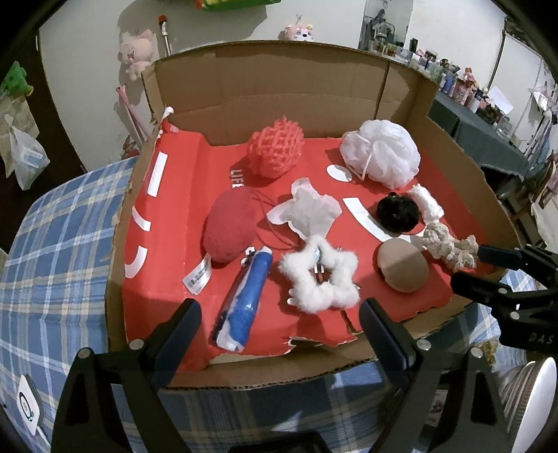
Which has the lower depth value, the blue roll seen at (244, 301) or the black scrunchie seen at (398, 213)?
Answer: The blue roll
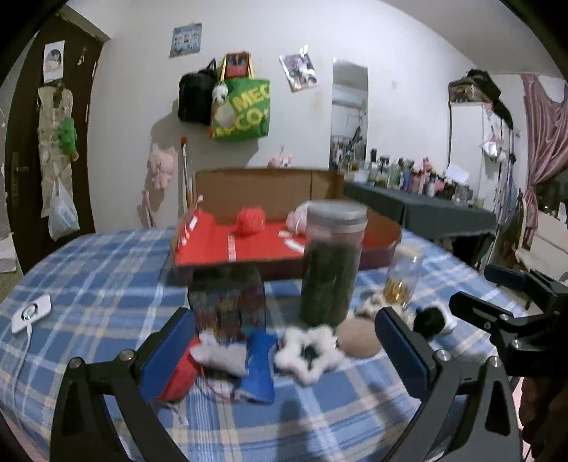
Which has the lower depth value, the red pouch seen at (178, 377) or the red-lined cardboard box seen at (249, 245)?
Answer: The red pouch
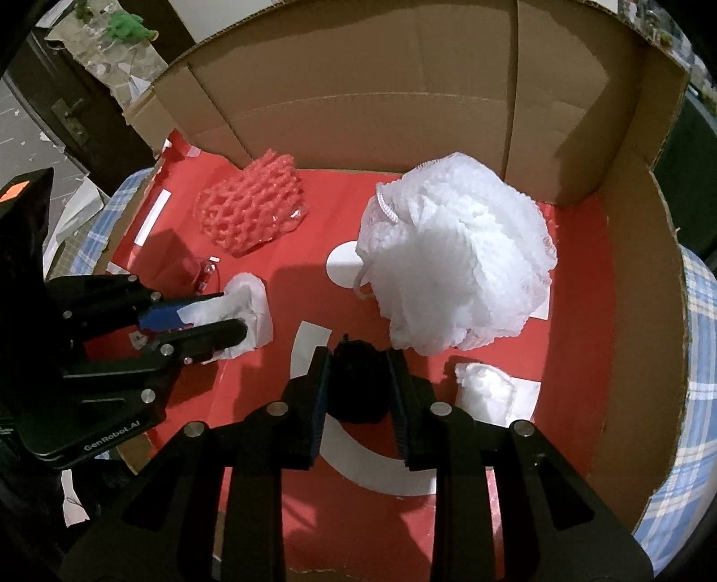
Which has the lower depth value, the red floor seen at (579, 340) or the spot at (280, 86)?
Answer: The red floor seen at (579, 340)
